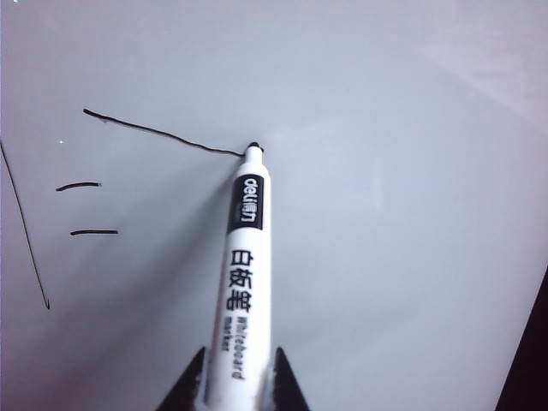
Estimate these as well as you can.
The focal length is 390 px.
### What distance is the math problem located at (86, 208) from the camera at?
Roughly 20.9 cm.

### i need the depth for pixel (354, 102)
Roughly 15.5 cm.

### Is the answer located at (162, 133) less than 39 cm out from the lens?
Yes.

### What's the z-distance of pixel (477, 338) from the camera?
Roughly 19.9 cm.

### Depth estimate for pixel (203, 392), please.
Roughly 8.6 cm.

### Find the depth of pixel (259, 42).
Roughly 15.2 cm.

### Range to pixel (337, 360)?
Roughly 22.6 cm.

